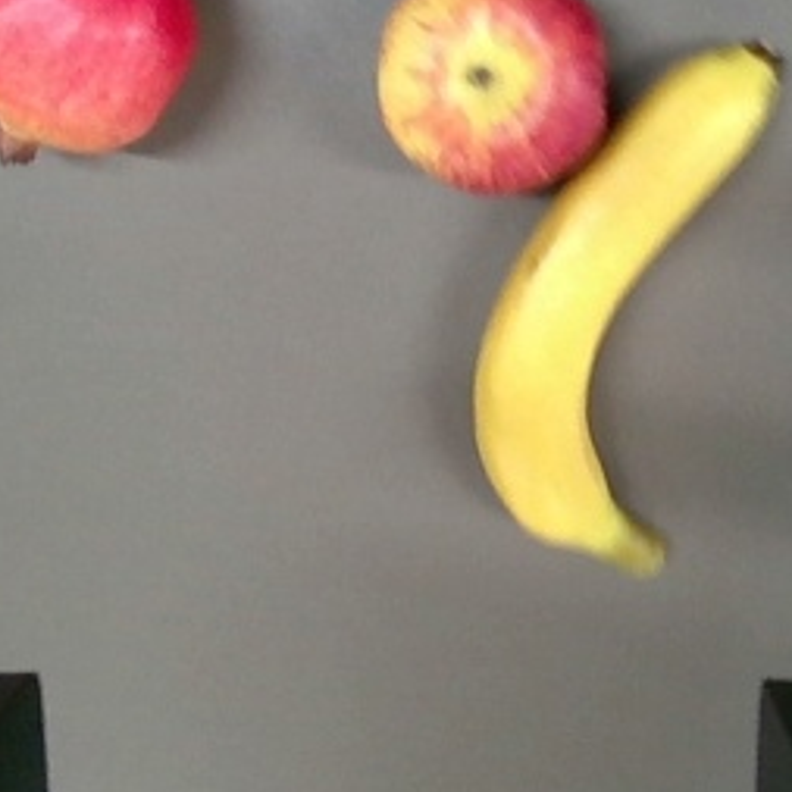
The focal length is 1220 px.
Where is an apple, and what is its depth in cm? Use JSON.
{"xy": [493, 79], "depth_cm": 36.2}
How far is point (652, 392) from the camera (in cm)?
44.4
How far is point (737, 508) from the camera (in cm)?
45.2
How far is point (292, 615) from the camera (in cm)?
46.7
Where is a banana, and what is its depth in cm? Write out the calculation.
Pixel: (599, 305)
Edge pixels: (550, 543), (667, 73)
Apparent size = sqrt((667 - 550)^2 + (543 - 73)^2) = 484 px
Actual size: about 16.8 cm
Distance from the camera = focal length * actual size / apparent size = 1220 * 16.8 / 484 = 42.3 cm
